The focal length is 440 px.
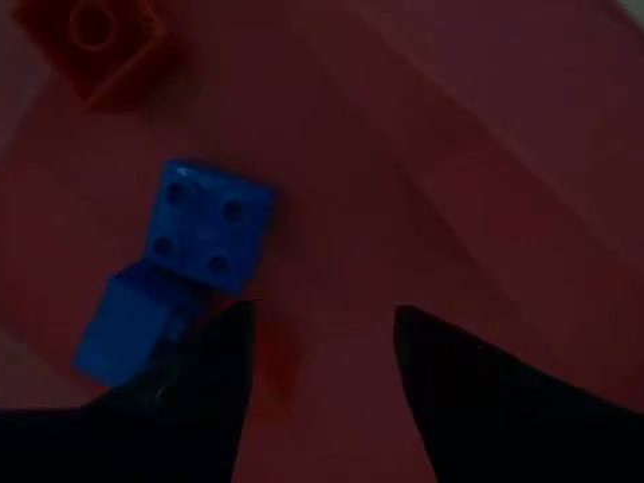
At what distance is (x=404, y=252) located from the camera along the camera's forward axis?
14.5 cm

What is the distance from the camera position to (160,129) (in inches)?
5.47

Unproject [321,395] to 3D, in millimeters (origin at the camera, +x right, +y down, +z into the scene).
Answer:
(-1, 55, 156)

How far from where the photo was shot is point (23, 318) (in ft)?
0.510

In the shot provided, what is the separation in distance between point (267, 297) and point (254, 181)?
0.131ft

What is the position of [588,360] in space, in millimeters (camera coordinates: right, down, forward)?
(88, 39, 150)

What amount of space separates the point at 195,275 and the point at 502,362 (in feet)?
0.276

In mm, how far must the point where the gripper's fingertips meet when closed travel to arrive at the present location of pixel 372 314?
42

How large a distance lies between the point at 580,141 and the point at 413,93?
5.2cm

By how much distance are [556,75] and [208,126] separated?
105 mm

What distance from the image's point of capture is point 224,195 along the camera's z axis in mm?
121

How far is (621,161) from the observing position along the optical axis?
13.6 cm

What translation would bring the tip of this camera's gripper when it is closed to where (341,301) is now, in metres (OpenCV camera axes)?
(0.004, 0.001, 0.039)

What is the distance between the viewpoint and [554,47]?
13.0 centimetres

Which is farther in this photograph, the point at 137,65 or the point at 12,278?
the point at 12,278

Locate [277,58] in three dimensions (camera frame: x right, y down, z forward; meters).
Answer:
(-0.014, -0.056, 0.133)

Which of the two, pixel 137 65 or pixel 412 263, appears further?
pixel 412 263

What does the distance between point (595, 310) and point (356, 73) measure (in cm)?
10.8

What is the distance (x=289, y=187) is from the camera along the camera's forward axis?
141 mm

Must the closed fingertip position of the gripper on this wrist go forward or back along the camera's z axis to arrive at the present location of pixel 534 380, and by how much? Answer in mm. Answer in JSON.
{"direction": "back", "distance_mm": 41}

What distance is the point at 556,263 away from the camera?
0.144 metres

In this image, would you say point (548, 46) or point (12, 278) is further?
point (12, 278)

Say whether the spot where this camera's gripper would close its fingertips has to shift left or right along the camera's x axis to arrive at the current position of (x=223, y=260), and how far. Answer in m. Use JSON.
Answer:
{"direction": "left", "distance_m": 0.031}

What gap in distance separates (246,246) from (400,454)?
0.098m

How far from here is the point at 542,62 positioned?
0.131 meters
